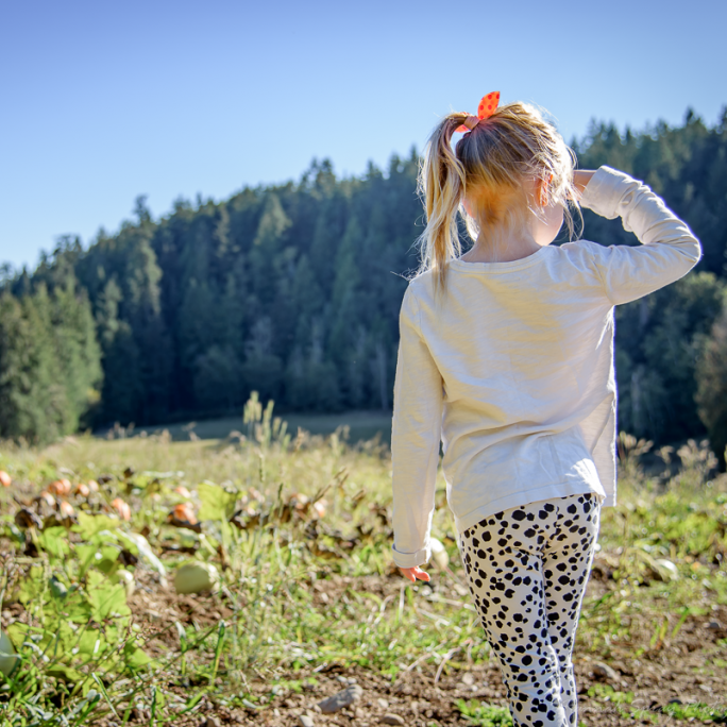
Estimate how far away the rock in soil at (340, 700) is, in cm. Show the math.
Edges: (321, 710), (362, 689)
Real span ≈ 11.5 cm
Span in the image = √((362 − 321)² + (710 − 689)²) = 46 px
Focal length ≈ 650 px
Distance from the camera = focal length × real span ÷ span in the image = 650 × 11.5 ÷ 46 = 162.5 cm
